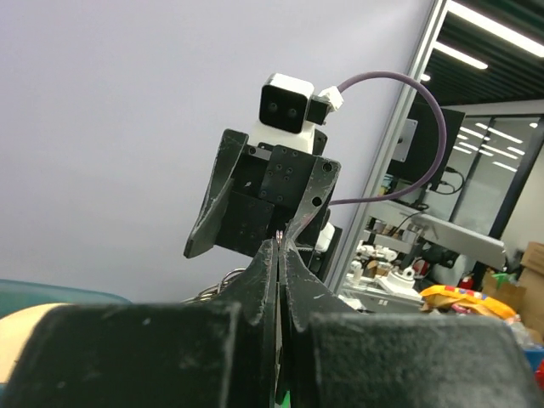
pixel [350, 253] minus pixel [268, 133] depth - 21 inches
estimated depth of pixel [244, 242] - 11 inches
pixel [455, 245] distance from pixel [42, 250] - 40 inches
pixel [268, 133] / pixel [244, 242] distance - 4 inches
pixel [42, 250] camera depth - 28 inches
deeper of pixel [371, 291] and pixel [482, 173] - Pixel [482, 173]
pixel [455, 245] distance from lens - 35 inches
